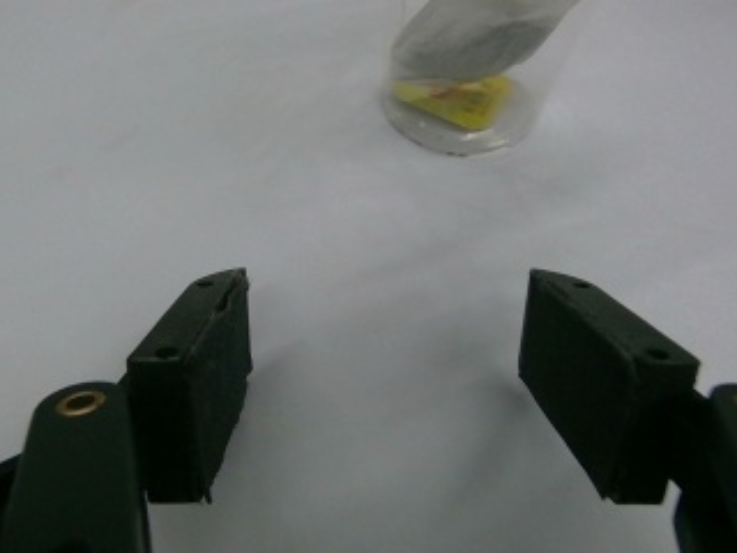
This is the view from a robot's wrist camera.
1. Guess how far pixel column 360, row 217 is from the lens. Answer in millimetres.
139
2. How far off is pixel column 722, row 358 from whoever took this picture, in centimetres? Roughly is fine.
12
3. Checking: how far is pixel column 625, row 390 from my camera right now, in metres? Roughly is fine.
0.07
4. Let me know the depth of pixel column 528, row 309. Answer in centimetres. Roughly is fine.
9
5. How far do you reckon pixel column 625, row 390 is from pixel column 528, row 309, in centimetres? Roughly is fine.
3
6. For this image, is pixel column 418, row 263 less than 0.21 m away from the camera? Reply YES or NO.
YES
